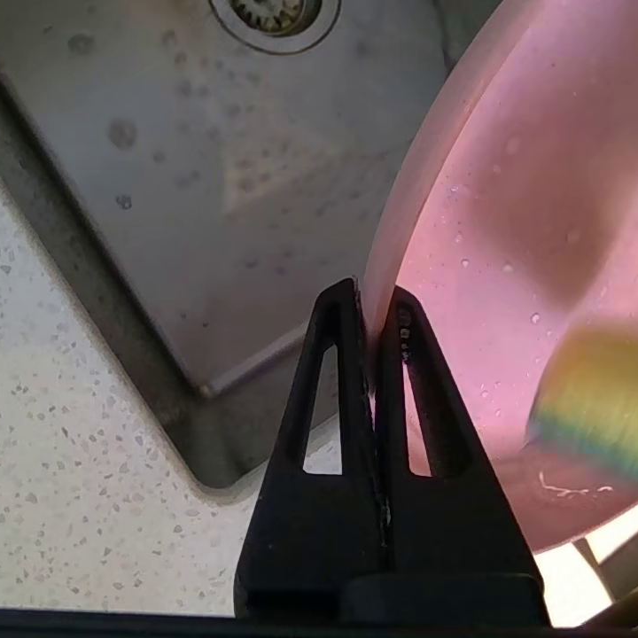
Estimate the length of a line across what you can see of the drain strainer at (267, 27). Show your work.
Actual span ≈ 9.7 cm
Edge pixels: (223, 27), (331, 27)
Span in pixels = 331 - 223 = 108 px
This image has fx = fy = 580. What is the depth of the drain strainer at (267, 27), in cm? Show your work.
Depth = focal length * actual span / span in pixels = 580 * 9.7 / 108 = 52.1 cm
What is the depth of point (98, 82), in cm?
46.3
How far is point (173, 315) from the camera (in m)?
0.464
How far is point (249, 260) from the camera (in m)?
0.483
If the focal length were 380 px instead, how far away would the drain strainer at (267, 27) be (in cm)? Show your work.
Depth = focal length * actual span / span in pixels = 380 * 9.7 / 108 = 34.1 cm
